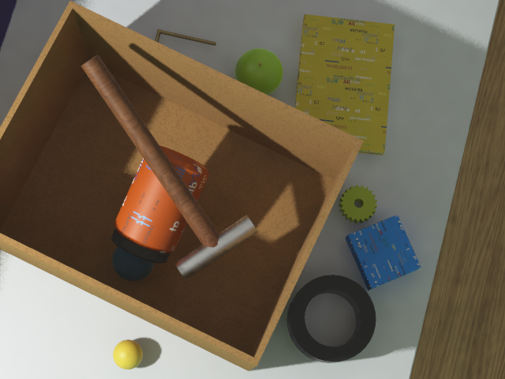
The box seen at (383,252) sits 1.47 m from the camera.
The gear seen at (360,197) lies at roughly 1.49 m from the camera.
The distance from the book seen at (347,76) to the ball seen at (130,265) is 0.41 m.
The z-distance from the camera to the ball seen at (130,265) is 1.42 m.
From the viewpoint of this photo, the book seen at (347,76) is 1.53 m away.
